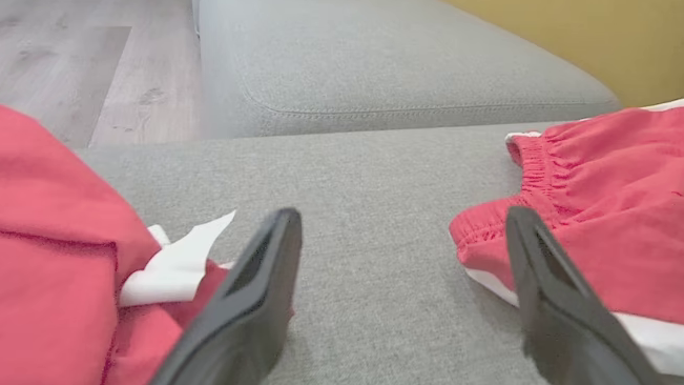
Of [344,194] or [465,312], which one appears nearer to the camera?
[465,312]

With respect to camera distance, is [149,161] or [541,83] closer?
[149,161]

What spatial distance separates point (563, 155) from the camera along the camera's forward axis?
311mm

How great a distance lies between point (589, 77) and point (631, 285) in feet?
2.09

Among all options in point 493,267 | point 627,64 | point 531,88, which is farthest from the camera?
point 627,64

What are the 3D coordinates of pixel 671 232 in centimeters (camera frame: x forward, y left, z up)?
(22.7, -15.7, -2.0)

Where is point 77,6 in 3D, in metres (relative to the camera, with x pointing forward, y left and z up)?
(2.429, 1.185, 0.839)

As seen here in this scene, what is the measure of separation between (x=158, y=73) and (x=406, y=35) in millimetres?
1135

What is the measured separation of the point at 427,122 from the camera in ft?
2.02

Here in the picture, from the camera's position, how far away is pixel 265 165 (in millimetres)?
362

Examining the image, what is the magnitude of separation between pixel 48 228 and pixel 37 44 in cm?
199.2

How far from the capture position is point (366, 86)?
61.4 centimetres

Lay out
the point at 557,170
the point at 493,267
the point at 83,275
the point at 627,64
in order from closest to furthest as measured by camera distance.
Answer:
the point at 83,275 → the point at 493,267 → the point at 557,170 → the point at 627,64

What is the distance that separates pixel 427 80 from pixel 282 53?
0.20 meters

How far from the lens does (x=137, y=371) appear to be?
17.2 centimetres

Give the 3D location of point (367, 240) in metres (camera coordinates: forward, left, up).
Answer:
(0.274, -0.014, -0.025)

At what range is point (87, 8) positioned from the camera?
2.41m

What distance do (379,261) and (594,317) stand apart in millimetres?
187

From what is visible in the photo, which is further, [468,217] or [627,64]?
[627,64]

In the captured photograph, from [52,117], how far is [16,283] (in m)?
1.33

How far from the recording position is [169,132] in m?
1.29

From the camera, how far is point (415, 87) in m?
0.62

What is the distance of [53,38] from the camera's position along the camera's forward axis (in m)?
1.95
